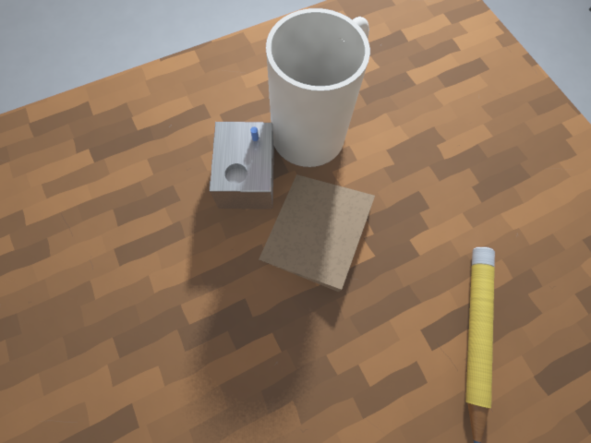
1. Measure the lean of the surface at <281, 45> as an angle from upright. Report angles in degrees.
0
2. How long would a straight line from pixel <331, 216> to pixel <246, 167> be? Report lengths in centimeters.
7.9
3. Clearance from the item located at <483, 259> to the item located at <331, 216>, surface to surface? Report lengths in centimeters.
8.9
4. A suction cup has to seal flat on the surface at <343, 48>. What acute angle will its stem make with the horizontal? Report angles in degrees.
0
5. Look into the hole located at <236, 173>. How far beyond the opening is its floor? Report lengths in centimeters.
0.7
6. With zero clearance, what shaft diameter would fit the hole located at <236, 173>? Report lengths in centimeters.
1.7
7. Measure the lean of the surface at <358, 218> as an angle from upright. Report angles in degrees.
78
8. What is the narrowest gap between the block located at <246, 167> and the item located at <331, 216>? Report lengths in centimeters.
0.7
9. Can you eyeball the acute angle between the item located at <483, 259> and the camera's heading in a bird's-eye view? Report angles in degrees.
7
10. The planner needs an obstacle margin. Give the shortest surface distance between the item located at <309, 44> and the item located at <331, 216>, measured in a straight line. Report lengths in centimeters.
0.9
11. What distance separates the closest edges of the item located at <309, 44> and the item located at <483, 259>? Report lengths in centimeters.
13.7
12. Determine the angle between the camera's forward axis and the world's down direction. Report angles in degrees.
19
